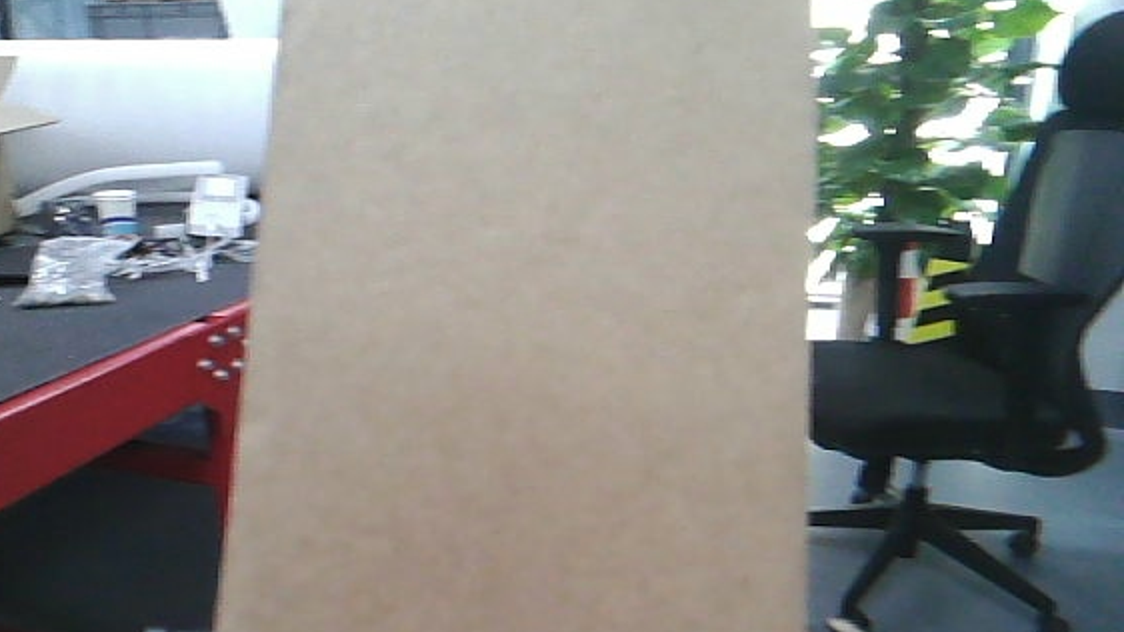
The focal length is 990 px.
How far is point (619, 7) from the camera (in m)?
0.086
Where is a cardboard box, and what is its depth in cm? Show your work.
Pixel: (505, 457)
Opposite edges: (239, 449), (805, 459)
Span in the image = √((805 - 239)² + (459 - 449)²) = 566 px
Actual span ≈ 4.7 cm
Distance from the camera = focal length · actual span / span in the image = 990 · 4.7 / 566 = 8.2 cm
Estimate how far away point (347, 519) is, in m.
0.081
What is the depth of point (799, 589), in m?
0.081
